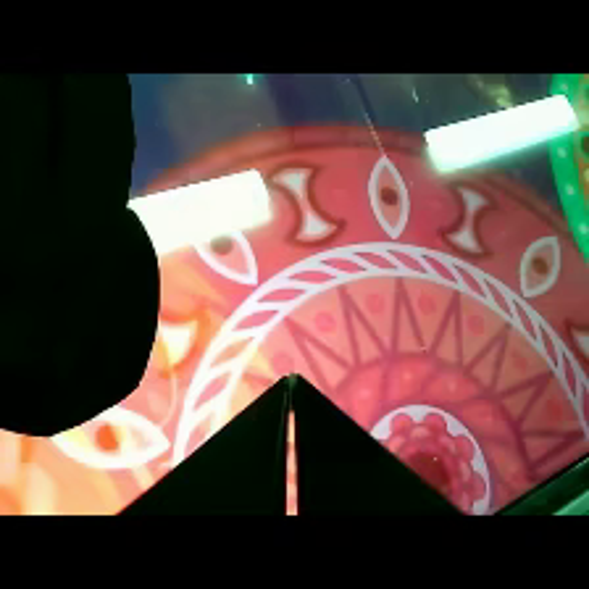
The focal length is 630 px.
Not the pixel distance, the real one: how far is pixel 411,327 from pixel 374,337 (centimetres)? Around 3.9 cm.
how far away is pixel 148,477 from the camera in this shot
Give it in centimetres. Around 44.3 cm.
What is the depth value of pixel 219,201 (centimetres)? Around 52.0 cm.
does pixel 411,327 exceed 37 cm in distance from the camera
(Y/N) Y.
